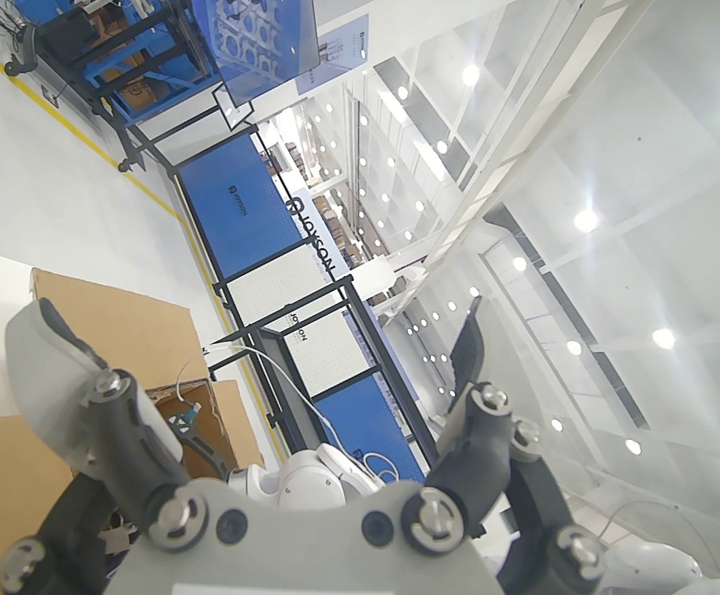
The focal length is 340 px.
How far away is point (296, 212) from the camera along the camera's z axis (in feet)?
11.336

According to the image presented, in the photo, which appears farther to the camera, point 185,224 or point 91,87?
point 185,224

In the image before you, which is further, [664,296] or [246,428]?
[664,296]

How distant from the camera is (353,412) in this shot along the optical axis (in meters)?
3.091

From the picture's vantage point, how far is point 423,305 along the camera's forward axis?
21.130 ft

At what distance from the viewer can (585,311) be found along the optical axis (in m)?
5.500

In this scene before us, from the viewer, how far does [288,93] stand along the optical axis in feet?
11.236

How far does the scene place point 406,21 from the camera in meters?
3.453

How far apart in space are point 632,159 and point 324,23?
4.038 meters

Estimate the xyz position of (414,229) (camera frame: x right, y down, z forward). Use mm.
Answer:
(931, -1164, 6054)

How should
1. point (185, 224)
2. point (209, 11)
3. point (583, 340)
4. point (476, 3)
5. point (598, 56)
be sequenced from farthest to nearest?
point (583, 340), point (598, 56), point (476, 3), point (185, 224), point (209, 11)

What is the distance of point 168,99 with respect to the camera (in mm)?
2738

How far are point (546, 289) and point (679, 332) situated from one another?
167.5 cm

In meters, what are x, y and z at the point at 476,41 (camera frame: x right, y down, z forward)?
(1.575, -3.408, 4.578)

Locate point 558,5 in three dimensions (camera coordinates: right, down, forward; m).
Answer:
(2.526, -3.670, 4.301)

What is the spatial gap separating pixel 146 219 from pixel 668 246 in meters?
5.713

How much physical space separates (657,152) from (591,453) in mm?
4528

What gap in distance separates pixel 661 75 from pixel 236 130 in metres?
4.969

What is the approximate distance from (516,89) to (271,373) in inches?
210.19

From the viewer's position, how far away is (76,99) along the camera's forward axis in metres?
2.077

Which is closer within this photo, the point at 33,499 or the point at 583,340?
the point at 33,499

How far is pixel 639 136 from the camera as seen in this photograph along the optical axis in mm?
4368

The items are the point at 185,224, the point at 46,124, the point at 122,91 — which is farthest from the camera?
the point at 185,224
